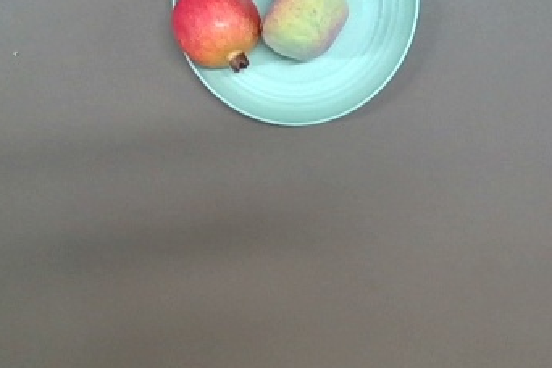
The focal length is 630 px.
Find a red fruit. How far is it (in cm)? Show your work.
Position in the image: (217, 21)
Edge pixels: (174, 5), (257, 41)
Span in the image = sqrt((257 - 174)**2 + (41 - 5)**2) = 90 px
Actual span ~ 7.6 cm
Depth = focal length * actual span / span in the image = 630 * 7.6 / 90 = 53.2 cm
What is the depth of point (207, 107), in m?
0.61
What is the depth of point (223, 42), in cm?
52.6
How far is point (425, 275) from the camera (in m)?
0.64
